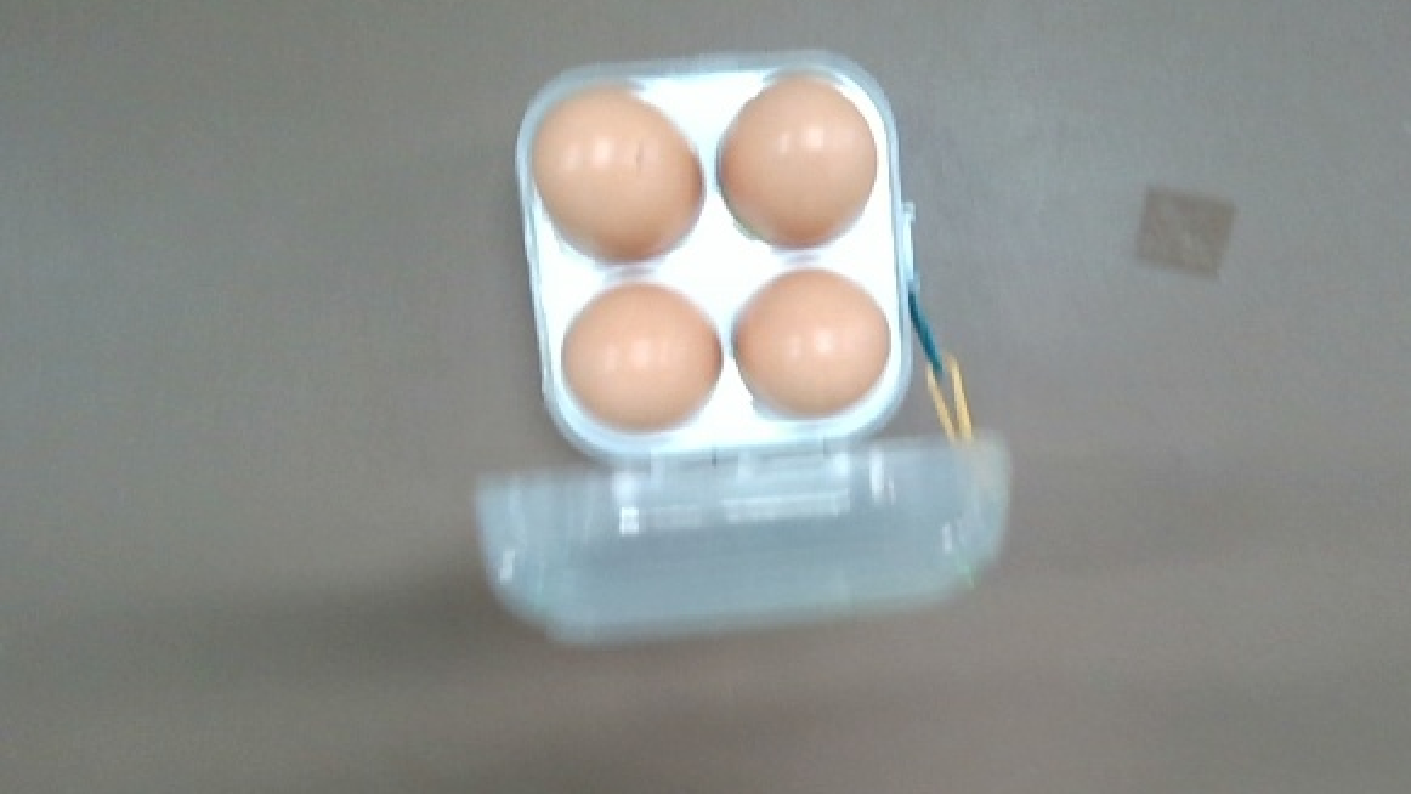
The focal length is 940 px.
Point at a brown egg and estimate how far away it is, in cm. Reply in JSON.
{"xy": [618, 173], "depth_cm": 22.6}
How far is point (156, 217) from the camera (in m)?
0.271
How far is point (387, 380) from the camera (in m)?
0.281
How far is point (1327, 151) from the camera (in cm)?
28.5
